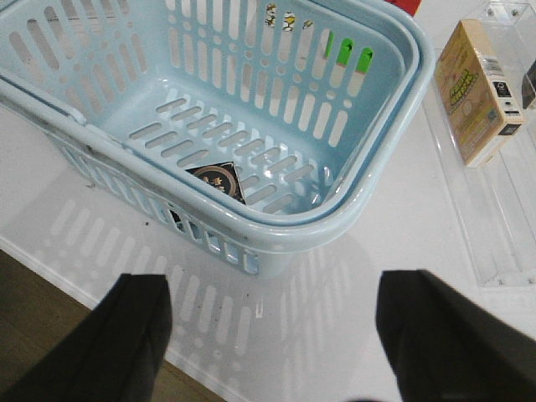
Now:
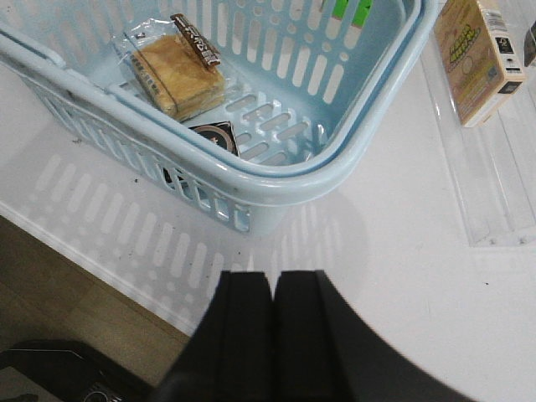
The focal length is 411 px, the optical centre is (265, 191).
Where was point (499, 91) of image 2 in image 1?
[499, 133]
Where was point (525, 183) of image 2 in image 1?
[531, 222]
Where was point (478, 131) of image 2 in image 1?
[481, 170]
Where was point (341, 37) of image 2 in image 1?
[344, 85]
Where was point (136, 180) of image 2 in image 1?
[147, 223]
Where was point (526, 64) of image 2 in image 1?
[524, 107]
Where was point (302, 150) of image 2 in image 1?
[309, 191]
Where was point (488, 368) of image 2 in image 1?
out of view
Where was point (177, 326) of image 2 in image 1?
[187, 371]
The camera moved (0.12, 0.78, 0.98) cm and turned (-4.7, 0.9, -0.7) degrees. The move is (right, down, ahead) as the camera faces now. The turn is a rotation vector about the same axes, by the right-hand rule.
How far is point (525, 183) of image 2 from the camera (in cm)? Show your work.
Same point in image 1: (531, 222)
Lens distortion: small
Without the rotation = (531, 222) rotated by (4.7, -0.9, 0.7) degrees = (521, 191)
Disparity in y = 191 − 183 = 8 px, too small to triangulate
Depth ≈ 45.5 cm
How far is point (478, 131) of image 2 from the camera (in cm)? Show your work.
Same point in image 1: (481, 170)
Lens distortion: small
Without the rotation = (481, 170) rotated by (4.7, -0.9, 0.7) degrees = (475, 139)
Disparity in y = 139 − 131 = 8 px, too small to triangulate
Depth ≈ 47.9 cm
